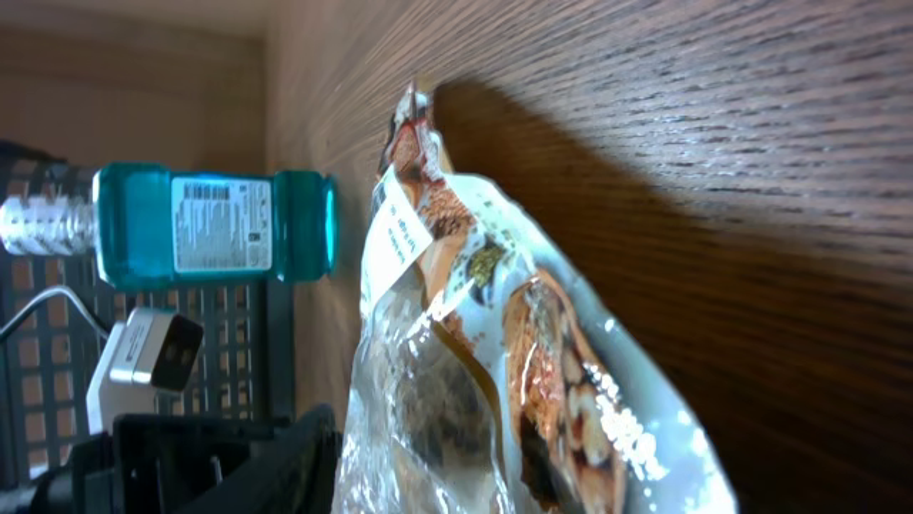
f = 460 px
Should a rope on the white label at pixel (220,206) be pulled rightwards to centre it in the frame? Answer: yes
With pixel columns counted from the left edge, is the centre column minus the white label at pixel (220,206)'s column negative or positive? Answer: positive
